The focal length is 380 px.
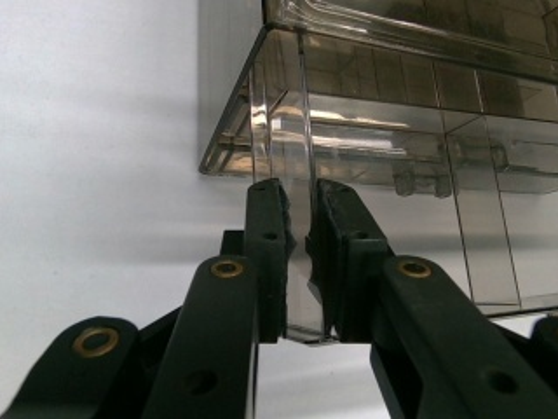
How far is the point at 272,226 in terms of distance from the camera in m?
0.084

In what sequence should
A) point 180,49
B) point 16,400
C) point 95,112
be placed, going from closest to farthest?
point 16,400
point 95,112
point 180,49

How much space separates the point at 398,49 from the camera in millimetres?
103

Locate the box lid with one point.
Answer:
(299, 147)

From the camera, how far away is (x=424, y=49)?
0.105 meters

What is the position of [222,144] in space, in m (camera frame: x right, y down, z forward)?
(-0.023, -0.026, 0.151)

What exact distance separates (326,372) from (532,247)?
16.7 centimetres

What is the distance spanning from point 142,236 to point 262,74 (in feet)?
0.337

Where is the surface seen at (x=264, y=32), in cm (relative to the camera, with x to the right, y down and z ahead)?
(-0.4, -4.3, 9.1)

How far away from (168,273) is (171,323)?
0.315 ft

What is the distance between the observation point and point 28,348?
0.140 metres

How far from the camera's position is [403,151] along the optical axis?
0.561ft

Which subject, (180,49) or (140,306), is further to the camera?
(180,49)

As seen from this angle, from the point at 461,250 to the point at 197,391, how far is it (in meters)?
0.212

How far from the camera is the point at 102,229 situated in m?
0.160

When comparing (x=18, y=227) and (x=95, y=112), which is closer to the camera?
(x=18, y=227)

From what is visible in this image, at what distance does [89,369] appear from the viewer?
0.053m

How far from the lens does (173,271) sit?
0.166 m
